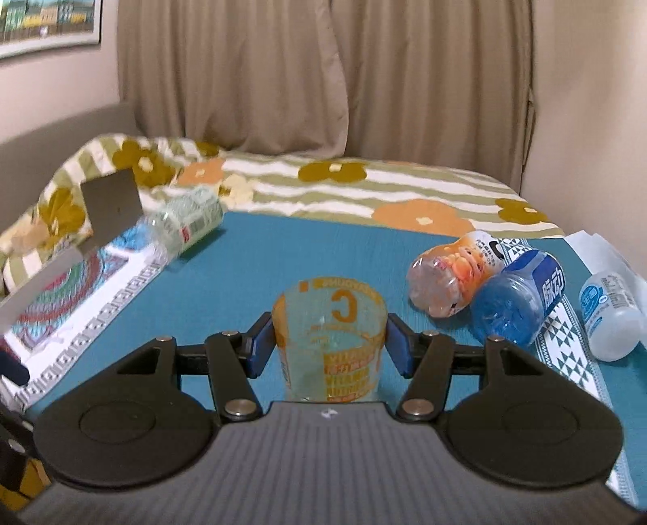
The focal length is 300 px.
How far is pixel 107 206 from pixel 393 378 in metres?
0.809

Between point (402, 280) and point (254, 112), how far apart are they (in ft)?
3.957

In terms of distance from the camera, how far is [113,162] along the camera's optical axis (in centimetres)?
97.3

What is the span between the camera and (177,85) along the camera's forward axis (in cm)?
121.9

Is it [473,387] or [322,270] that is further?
[322,270]

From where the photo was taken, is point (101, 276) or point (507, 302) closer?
point (507, 302)

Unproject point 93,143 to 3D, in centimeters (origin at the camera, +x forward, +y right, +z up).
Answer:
(91.0, -97.7, 46.3)

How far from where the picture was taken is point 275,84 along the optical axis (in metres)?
1.147

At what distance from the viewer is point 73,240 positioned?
0.723 metres

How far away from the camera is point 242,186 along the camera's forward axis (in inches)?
43.92

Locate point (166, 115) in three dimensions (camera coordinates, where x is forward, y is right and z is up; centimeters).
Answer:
(130.2, -85.0, 73.6)

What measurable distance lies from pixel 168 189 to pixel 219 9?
2.828 feet

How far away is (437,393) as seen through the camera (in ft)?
0.202

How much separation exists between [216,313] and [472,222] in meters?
0.828

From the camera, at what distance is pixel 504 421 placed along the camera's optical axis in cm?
4.7

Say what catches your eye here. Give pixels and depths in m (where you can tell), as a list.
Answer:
- orange bottle (453, 275): 0.227 m
- white bottle (610, 311)
- blue bottle (513, 299): 0.199 m
- cup (329, 347): 0.113 m
- teal cloth (250, 275): 0.328 m

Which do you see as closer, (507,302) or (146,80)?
(507,302)

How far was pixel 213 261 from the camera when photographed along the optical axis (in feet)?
1.148
